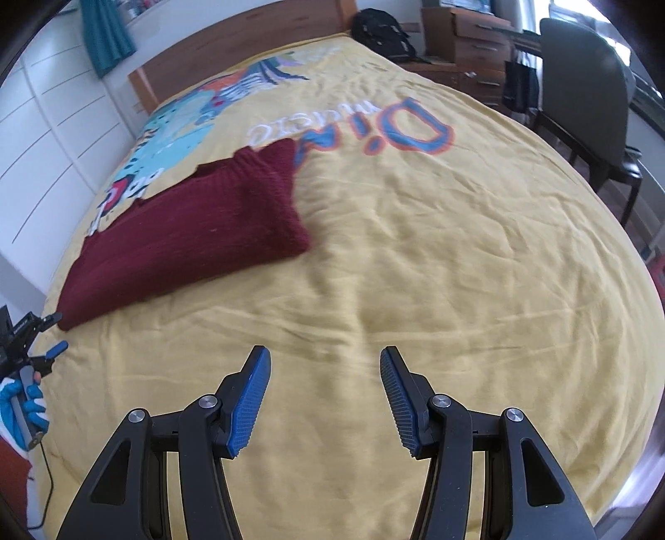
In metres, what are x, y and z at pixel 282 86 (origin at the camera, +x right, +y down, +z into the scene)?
(-0.163, -0.702, 0.706)

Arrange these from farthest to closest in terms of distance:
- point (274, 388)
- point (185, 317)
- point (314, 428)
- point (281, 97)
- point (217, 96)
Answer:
1. point (217, 96)
2. point (281, 97)
3. point (185, 317)
4. point (274, 388)
5. point (314, 428)

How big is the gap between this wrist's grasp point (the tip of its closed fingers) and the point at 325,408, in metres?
0.07

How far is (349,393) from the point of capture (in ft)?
0.56

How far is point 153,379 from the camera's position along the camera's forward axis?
204 millimetres

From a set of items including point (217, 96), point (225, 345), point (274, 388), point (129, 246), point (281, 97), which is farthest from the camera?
point (217, 96)

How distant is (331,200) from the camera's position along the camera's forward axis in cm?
27.0

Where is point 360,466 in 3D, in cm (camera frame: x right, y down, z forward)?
(2.2, 12.5, 14.1)

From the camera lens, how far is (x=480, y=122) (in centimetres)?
34.1

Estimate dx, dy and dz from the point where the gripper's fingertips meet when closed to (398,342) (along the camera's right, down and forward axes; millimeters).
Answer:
(51, 9, 54)

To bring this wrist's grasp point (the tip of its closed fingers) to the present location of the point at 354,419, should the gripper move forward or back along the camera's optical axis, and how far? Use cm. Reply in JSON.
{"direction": "forward", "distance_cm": 3.1}

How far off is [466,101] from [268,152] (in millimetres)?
469

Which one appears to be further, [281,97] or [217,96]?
[217,96]

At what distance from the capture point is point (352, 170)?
297mm

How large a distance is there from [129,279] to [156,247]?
0.06 m

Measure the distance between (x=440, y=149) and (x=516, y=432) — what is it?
1.149 ft

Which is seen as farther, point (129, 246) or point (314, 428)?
point (129, 246)

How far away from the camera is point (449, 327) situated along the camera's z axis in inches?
7.03

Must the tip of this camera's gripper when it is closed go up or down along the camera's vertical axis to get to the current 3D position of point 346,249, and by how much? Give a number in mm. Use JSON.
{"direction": "up", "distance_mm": 67}

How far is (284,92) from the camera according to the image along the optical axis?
627mm

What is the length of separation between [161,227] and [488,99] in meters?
1.88

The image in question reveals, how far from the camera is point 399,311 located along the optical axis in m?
0.19

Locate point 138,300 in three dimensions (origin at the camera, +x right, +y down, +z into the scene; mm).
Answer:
(-248, 23, 267)

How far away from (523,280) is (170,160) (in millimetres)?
758

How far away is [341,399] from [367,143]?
326 millimetres

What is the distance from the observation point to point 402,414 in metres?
0.08

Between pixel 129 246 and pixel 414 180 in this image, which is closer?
pixel 414 180
